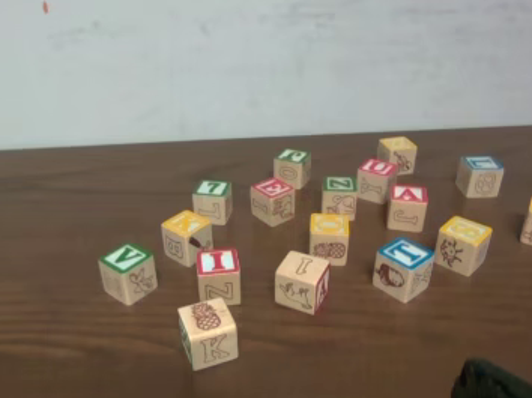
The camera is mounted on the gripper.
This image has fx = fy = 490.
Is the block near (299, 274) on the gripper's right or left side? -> Right, judging by the image.
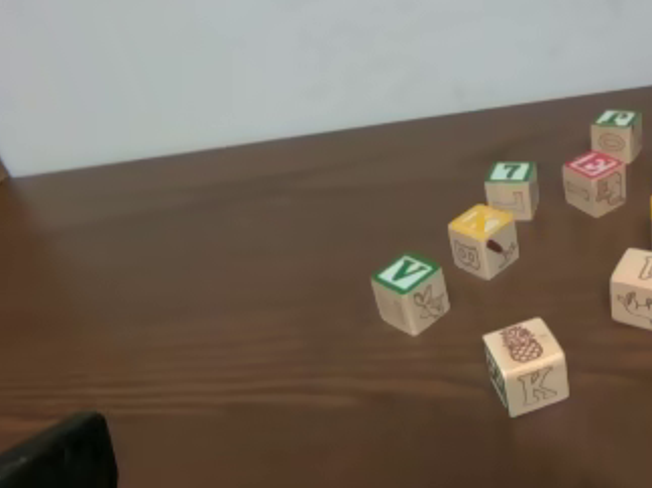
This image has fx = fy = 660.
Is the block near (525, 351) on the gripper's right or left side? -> Right, judging by the image.
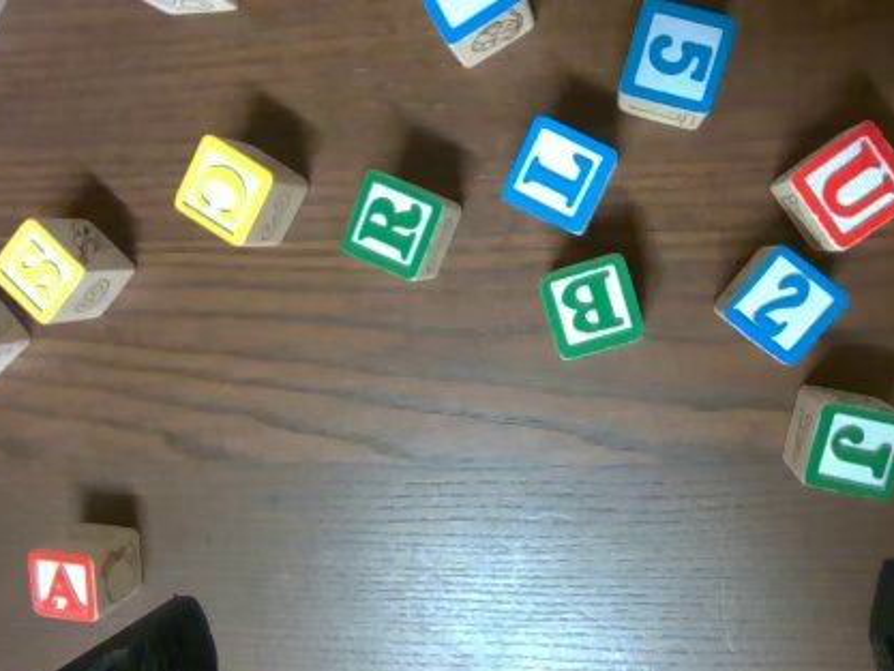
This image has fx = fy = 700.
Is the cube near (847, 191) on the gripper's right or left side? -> Right, judging by the image.
